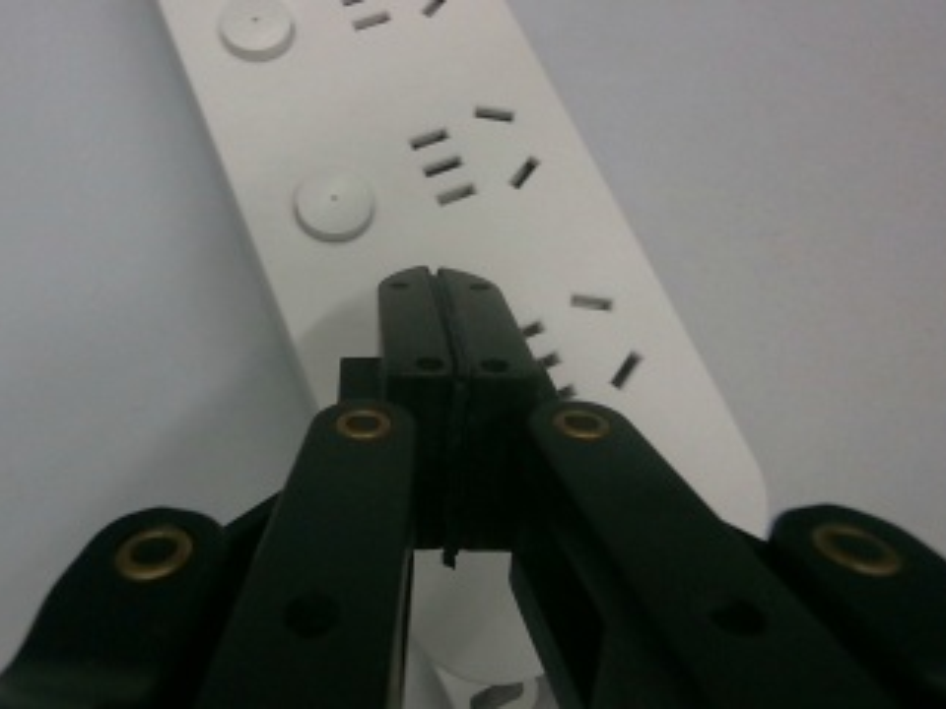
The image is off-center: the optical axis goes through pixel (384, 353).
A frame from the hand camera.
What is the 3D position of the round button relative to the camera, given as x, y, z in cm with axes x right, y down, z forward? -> [-0.9, -2.8, 11.7]
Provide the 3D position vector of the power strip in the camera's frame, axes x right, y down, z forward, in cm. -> [2.2, -3.3, 12.2]
